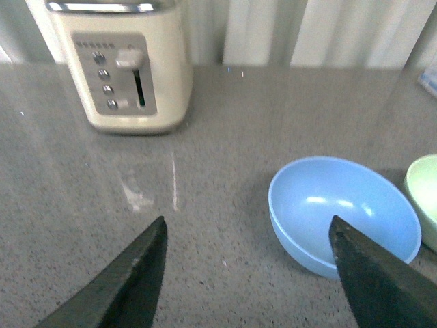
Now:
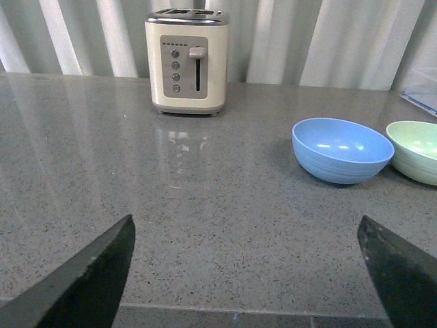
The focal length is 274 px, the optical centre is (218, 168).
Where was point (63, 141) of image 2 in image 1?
out of view
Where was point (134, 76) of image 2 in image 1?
hidden
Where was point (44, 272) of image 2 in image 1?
out of view
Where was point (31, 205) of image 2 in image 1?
out of view
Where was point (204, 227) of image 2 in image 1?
out of view
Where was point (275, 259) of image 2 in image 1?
out of view
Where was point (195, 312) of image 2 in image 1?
out of view
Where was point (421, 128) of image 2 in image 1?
out of view
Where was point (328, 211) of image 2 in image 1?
out of view
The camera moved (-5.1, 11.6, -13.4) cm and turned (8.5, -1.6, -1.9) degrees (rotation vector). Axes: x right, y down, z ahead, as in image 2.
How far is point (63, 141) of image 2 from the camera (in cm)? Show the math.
Match in image 1: out of view, so can't triangulate
Depth by eye ≈ 45.5 cm
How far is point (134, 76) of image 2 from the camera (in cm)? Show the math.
Match in image 1: hidden, so can't triangulate
Depth by eye ≈ 78.8 cm
